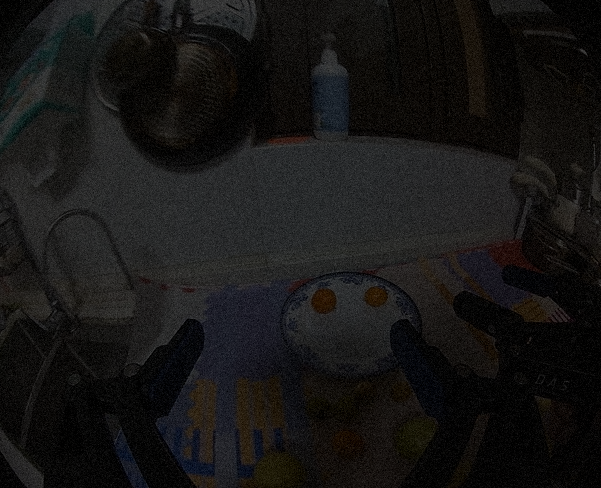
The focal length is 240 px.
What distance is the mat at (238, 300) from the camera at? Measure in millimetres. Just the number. 393
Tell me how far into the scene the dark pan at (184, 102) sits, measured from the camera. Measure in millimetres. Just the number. 238
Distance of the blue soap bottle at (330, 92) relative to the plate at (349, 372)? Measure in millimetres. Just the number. 393
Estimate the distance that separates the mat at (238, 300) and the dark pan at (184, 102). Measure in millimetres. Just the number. 327
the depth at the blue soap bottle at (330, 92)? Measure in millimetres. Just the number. 305
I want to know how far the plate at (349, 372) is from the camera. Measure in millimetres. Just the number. 256
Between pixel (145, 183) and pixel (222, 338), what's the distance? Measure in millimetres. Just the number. 281
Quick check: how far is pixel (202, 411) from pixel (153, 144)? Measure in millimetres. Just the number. 359
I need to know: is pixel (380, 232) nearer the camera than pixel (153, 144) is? no
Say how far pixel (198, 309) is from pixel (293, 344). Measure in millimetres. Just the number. 188
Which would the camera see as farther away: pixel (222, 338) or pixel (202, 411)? pixel (222, 338)
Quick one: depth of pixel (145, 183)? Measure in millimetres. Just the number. 318
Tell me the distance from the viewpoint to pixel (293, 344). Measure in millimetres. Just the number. 300
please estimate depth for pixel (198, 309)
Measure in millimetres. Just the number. 377
